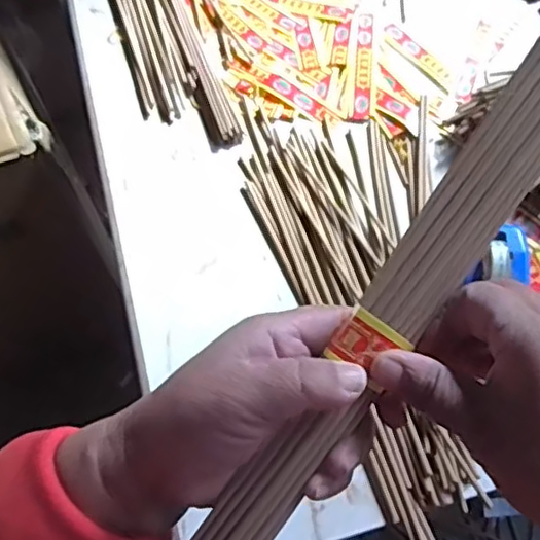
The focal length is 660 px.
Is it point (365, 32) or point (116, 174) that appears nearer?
point (116, 174)

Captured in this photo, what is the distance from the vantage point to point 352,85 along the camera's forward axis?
661 millimetres

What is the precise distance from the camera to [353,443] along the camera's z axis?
27.4 centimetres

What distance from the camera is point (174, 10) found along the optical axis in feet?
2.399

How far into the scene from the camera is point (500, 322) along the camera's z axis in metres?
0.245

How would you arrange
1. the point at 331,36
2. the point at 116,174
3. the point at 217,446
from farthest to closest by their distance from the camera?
the point at 331,36 → the point at 116,174 → the point at 217,446

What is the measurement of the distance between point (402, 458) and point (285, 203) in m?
0.253

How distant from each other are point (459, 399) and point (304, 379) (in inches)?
2.42

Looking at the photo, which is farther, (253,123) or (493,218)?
(253,123)

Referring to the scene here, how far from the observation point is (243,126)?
2.115 feet

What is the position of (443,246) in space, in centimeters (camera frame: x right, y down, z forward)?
(7.2, -0.9, 26.7)

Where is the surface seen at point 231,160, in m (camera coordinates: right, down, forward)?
(-0.033, -0.100, 0.627)

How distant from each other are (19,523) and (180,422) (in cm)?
8.1

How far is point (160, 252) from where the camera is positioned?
57.5 cm

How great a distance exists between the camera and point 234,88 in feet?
2.201

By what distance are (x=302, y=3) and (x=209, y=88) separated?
161mm

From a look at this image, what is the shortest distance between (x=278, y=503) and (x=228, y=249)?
328 millimetres

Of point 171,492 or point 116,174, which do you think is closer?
point 171,492

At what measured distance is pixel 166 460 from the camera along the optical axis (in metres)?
0.271

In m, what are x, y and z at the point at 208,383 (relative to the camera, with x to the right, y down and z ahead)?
(-0.024, 0.045, 0.261)

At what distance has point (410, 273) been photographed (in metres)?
0.269

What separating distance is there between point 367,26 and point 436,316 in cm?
51.1

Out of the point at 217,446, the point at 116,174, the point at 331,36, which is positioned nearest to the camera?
the point at 217,446
